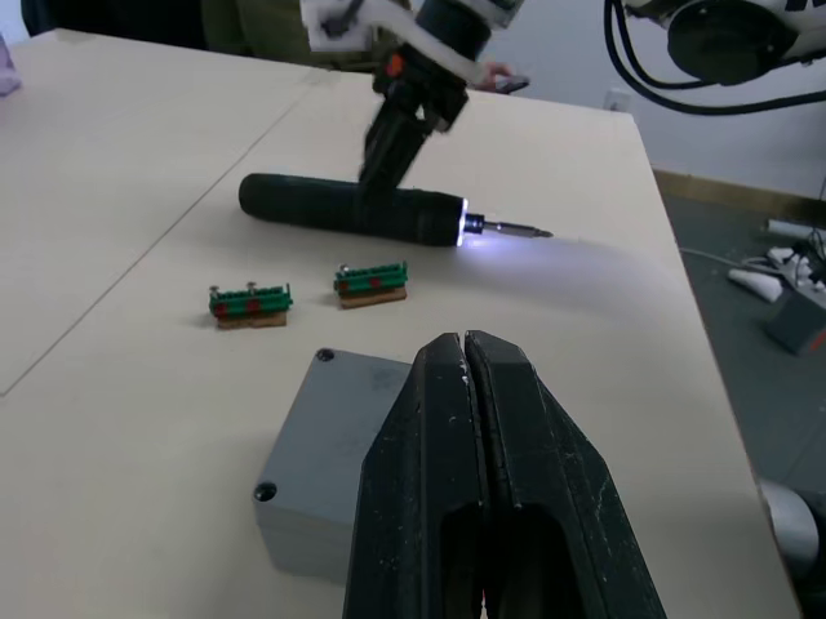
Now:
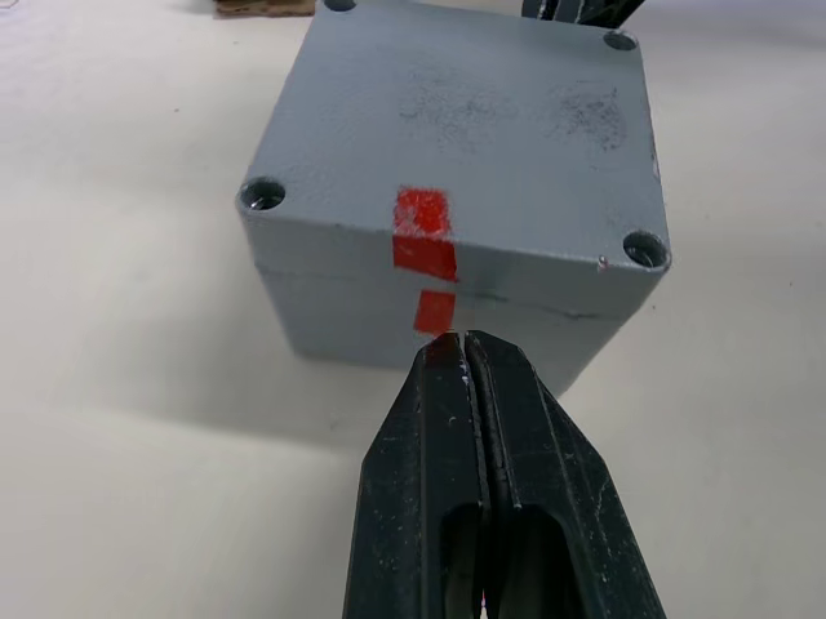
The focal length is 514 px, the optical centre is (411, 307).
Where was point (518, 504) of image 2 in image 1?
on the gripper
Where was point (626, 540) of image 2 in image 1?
on the gripper
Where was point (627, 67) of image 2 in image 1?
hidden
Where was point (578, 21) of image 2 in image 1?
hidden
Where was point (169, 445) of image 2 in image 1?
out of view
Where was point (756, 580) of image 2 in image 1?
out of view
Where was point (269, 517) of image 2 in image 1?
out of view
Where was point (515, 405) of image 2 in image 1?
on the gripper
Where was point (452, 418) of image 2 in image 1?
on the gripper
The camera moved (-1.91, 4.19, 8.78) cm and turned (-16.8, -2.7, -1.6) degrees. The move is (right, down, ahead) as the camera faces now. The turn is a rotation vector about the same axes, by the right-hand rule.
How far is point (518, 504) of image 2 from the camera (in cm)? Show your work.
Match in image 1: it moves with the camera, so can't triangulate
Estimated depth ≈ 5.6 cm
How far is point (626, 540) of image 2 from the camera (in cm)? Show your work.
Match in image 1: it moves with the camera, so can't triangulate
Estimated depth ≈ 5.5 cm
